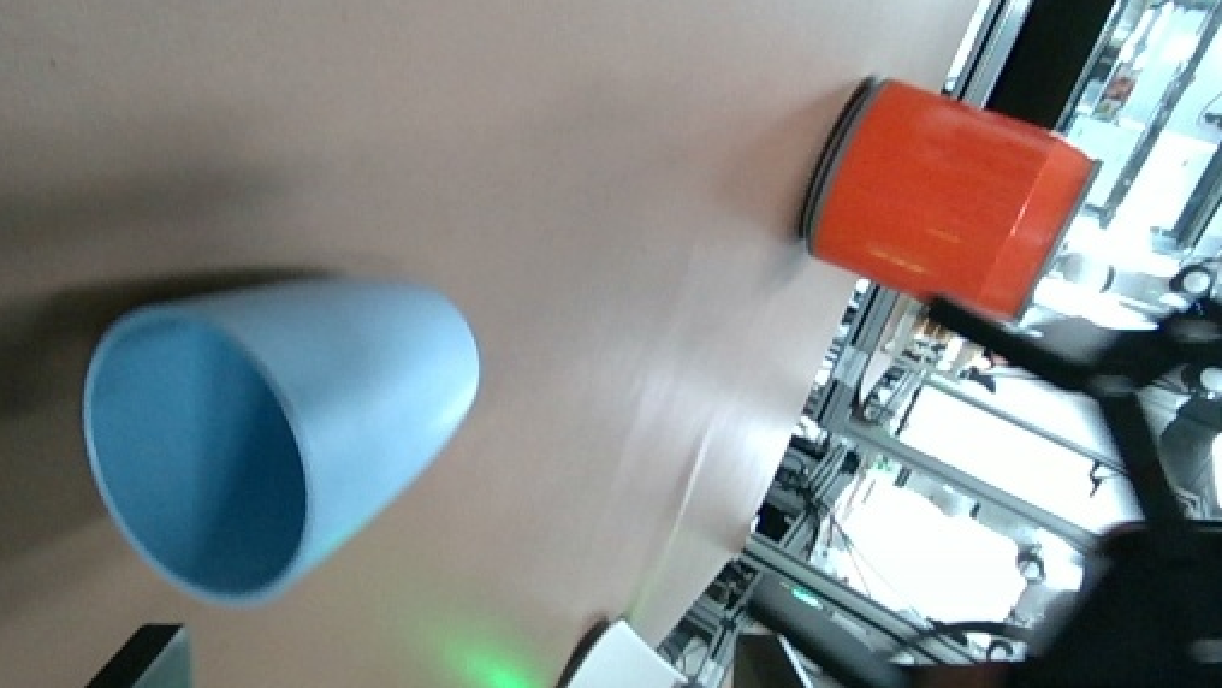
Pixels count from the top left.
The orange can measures 203mm across.
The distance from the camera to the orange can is 794mm.
